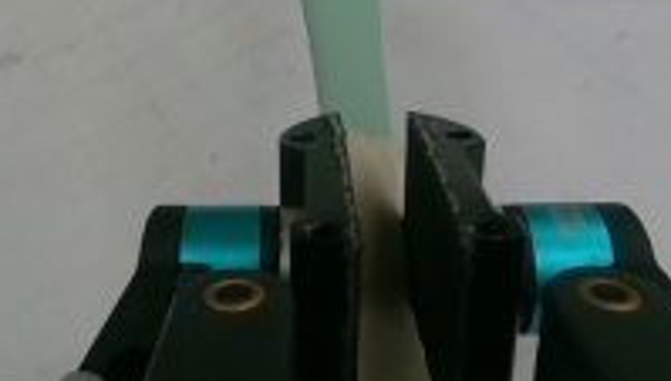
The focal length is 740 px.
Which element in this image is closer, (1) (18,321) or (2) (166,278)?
(2) (166,278)

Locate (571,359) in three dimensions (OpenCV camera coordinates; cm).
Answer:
(2.0, 1.5, 6.5)

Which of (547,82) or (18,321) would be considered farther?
(547,82)

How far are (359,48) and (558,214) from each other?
8.7cm

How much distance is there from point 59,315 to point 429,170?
0.119m

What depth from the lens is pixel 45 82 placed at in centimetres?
22.0

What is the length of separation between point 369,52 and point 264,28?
72 millimetres

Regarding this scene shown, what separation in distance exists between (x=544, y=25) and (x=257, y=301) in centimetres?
17.4

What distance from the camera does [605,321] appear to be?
6.6 centimetres

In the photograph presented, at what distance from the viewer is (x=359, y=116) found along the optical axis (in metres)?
0.163

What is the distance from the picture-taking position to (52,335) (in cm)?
17.4

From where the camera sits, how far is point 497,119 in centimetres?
19.8

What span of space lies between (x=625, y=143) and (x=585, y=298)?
0.439ft

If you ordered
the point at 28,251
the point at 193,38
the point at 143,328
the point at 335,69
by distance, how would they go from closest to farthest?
the point at 143,328, the point at 335,69, the point at 28,251, the point at 193,38

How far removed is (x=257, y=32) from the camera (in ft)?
0.735

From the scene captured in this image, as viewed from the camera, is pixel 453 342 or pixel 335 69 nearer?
pixel 453 342

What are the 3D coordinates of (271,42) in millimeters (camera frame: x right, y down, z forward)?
(-20, -45, 221)

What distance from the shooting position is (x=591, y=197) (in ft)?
0.607

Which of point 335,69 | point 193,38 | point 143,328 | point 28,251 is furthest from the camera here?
point 193,38

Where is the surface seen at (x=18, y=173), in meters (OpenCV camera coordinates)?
(-0.089, -0.005, 0.201)

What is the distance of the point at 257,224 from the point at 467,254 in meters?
0.024

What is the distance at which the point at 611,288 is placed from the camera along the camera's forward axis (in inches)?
2.77

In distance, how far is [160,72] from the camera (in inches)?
8.58
